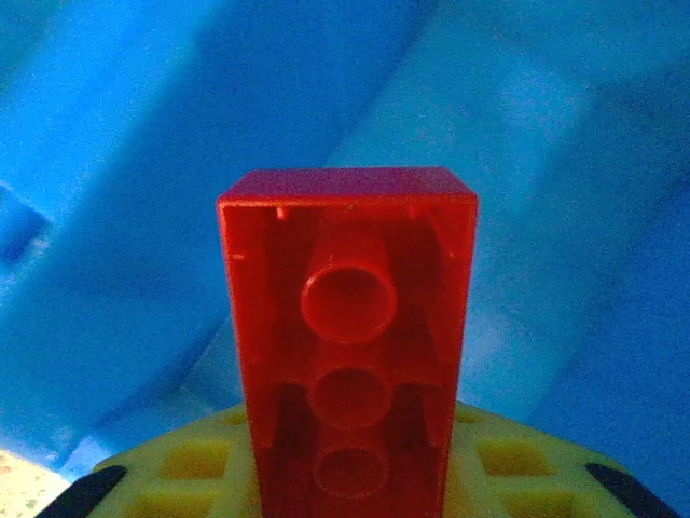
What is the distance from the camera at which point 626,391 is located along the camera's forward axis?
0.13 metres

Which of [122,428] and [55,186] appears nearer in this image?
[55,186]

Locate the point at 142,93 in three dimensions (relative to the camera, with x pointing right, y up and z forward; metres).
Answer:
(-0.037, 0.031, 0.076)

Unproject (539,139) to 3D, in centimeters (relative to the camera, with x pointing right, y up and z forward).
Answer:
(8.3, 5.3, 18.1)

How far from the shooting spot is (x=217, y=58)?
3.23 inches

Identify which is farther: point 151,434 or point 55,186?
point 151,434

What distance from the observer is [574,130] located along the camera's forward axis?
180 mm

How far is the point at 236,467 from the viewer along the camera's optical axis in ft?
0.21

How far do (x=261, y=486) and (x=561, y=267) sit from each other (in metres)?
0.15

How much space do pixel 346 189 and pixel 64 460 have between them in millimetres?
120

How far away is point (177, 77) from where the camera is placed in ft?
0.25

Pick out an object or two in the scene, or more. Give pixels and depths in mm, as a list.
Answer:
- red lego (347,344): 55 mm

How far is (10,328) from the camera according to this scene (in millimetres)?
75

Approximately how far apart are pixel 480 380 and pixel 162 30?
0.519 ft

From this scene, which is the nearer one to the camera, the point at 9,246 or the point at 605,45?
the point at 9,246

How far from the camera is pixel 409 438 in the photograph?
0.06 m

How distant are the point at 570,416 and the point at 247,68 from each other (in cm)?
15.5

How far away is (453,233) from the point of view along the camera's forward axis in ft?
0.17
